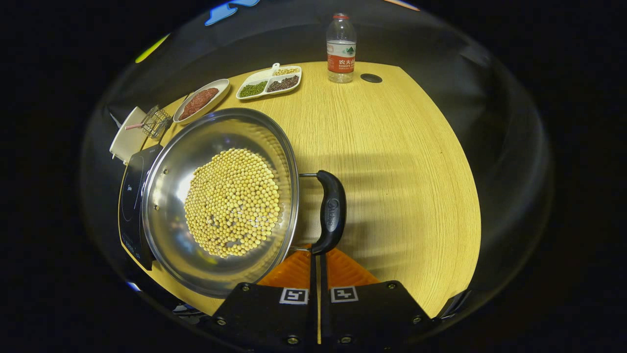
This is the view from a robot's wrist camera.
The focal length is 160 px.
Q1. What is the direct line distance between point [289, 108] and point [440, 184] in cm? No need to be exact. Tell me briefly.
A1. That's roughly 30 cm.

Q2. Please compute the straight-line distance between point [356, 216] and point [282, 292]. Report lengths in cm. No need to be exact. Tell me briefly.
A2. About 14 cm.

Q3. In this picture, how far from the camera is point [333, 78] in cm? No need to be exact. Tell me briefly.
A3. Roughly 29 cm.

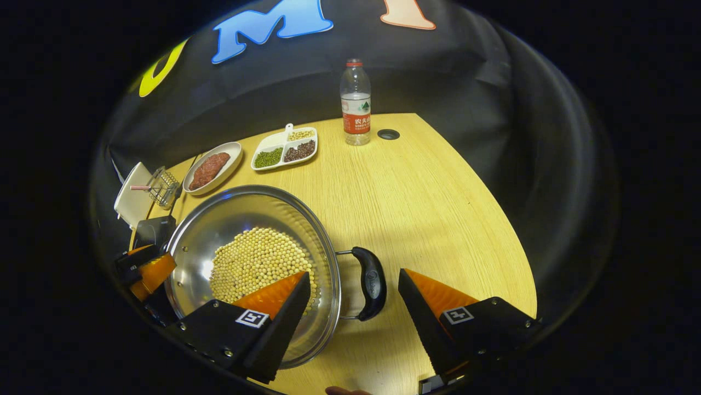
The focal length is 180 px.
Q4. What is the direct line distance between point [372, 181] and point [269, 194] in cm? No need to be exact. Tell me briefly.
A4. That's roughly 17 cm.

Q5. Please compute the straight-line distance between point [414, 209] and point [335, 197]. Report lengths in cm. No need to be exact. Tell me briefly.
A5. About 13 cm.

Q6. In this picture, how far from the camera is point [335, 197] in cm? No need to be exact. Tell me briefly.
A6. Roughly 28 cm.

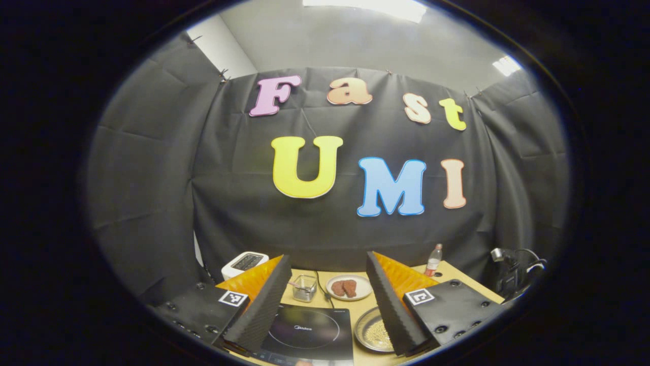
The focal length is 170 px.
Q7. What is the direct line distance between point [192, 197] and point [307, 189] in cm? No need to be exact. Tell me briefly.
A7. That's roughly 74 cm.

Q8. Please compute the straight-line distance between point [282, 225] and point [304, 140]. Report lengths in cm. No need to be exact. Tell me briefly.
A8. About 52 cm.

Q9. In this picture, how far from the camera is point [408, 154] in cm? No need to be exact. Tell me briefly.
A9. Roughly 81 cm.

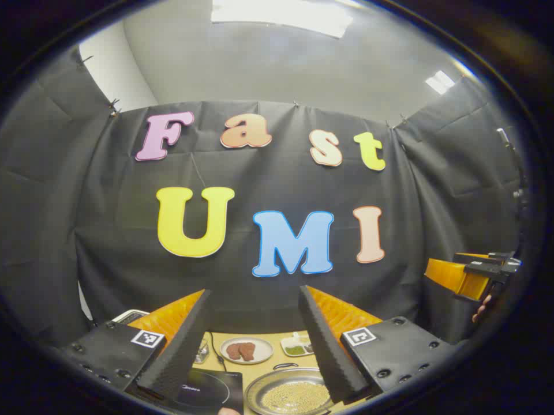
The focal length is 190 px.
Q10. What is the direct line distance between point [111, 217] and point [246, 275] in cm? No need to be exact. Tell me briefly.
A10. That's roughly 75 cm.

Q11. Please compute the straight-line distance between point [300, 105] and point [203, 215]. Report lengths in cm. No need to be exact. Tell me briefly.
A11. About 109 cm.

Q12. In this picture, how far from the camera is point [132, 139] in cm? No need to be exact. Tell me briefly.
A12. Roughly 77 cm.

